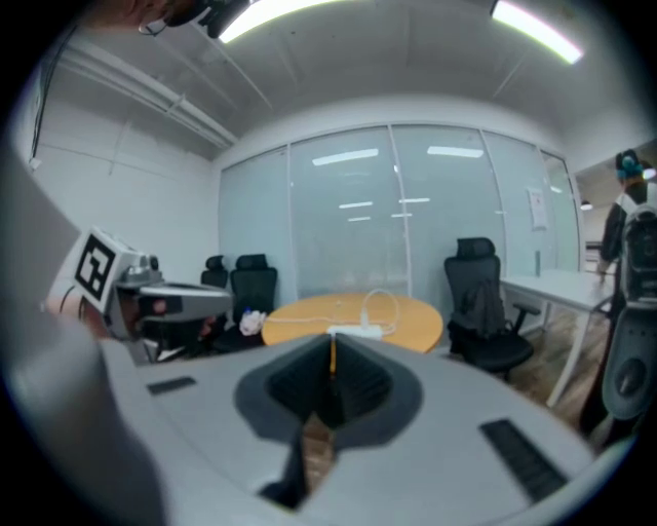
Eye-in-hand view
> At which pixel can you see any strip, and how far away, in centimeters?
355,330, 61 centimeters
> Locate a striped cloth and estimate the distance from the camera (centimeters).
Not in the image
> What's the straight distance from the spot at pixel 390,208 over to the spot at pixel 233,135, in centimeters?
231 centimeters
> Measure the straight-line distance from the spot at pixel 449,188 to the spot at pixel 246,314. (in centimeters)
223 centimeters
